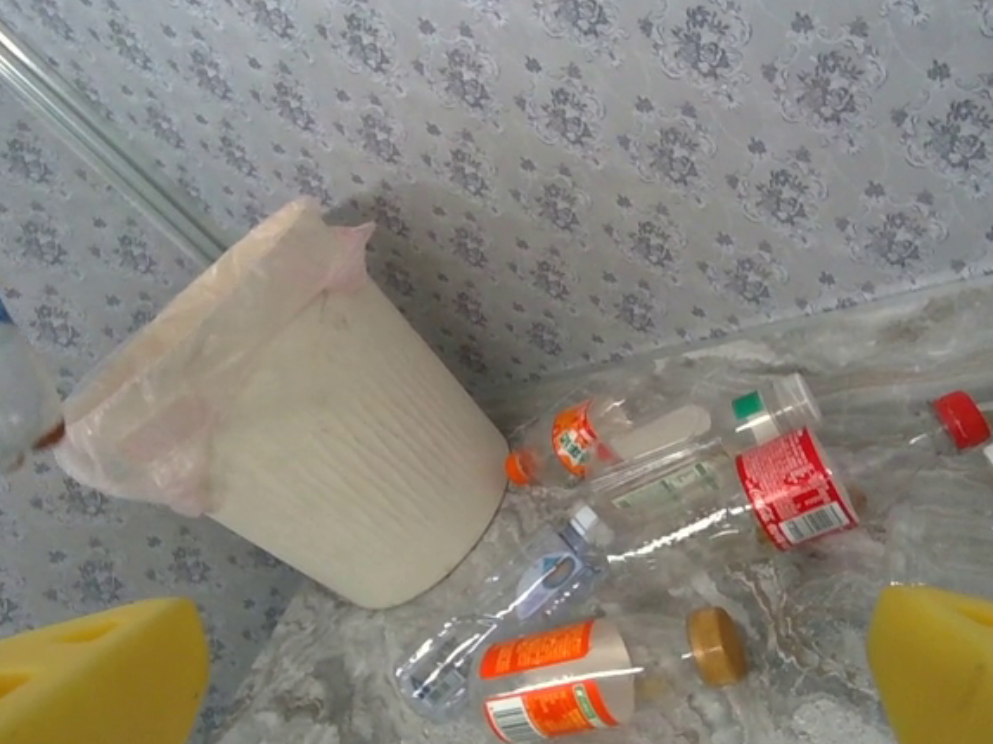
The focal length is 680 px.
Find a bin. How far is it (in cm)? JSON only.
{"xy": [303, 457], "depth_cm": 49.0}
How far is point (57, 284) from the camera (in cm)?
68.6
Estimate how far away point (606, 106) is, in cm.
49.9
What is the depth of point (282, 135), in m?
0.642
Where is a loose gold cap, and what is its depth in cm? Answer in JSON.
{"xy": [717, 642], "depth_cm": 35.2}
